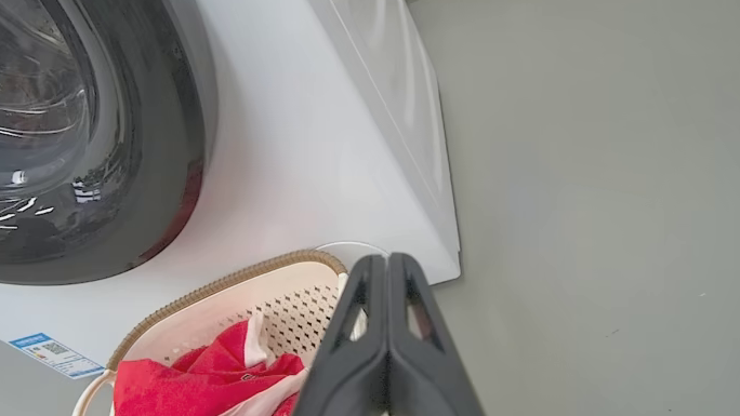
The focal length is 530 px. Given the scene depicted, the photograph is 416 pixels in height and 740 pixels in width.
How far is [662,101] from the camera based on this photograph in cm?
66.3

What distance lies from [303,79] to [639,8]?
25.55 inches

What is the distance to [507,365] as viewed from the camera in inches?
20.38

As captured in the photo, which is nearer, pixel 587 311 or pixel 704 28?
pixel 587 311

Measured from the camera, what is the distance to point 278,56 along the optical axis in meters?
0.401

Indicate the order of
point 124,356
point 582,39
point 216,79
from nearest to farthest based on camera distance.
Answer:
point 216,79
point 124,356
point 582,39

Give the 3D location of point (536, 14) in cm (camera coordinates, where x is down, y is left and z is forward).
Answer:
(-33.6, -28.6, 94.2)

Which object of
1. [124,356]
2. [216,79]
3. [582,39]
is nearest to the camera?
[216,79]

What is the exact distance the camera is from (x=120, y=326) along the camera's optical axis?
0.664 metres

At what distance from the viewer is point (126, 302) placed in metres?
0.625

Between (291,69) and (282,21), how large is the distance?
0.126 feet

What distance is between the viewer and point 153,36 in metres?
0.352

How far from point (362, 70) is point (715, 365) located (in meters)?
0.379

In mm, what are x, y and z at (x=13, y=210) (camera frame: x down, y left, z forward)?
(2, 342, 504)

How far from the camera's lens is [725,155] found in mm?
565

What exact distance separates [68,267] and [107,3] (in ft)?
0.984

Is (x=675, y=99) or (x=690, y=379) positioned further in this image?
(x=675, y=99)

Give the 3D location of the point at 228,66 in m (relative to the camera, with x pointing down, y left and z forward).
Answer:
(-0.106, 0.108, 0.407)

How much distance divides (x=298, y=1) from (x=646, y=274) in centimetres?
40.5

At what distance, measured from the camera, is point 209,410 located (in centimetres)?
48.8

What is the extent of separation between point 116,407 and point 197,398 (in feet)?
0.308

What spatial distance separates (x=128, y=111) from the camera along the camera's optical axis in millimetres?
400

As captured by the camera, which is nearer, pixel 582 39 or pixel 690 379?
pixel 690 379
